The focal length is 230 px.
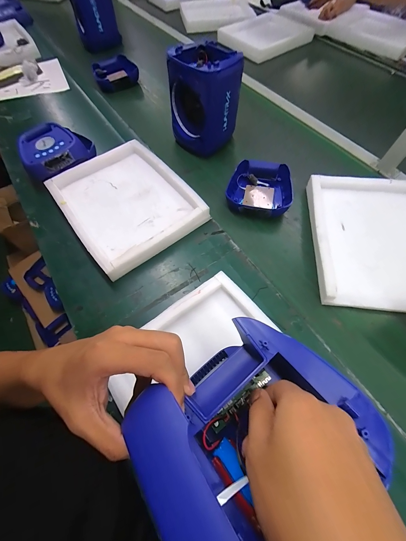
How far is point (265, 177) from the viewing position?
65.8cm

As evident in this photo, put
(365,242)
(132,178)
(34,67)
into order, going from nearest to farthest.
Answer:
(365,242), (132,178), (34,67)

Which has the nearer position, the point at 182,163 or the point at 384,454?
the point at 384,454

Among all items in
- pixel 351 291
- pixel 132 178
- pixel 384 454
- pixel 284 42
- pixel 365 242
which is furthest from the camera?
pixel 284 42

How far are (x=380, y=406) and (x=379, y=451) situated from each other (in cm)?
29.7

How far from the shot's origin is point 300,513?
119mm

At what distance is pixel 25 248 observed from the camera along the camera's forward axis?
1253 mm

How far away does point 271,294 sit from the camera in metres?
0.499

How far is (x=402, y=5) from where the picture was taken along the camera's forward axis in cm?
115.9

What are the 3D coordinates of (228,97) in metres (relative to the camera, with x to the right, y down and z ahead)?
(0.068, -0.456, 0.603)

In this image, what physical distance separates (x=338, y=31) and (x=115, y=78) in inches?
41.38

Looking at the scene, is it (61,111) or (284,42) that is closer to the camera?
(61,111)

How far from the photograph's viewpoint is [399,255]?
1.798 feet

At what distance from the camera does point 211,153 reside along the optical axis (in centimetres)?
70.0

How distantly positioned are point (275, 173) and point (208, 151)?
0.213 meters

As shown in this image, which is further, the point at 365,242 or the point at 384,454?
the point at 365,242

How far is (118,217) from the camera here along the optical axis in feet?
1.877

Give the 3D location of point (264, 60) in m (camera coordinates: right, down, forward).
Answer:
(0.287, -0.980, 1.066)

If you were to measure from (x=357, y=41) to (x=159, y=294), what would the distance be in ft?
4.885

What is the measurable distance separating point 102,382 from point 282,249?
491 mm

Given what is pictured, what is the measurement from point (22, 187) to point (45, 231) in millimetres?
205

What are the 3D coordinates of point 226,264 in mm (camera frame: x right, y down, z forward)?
(56, -13, 532)

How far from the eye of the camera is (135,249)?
504 mm
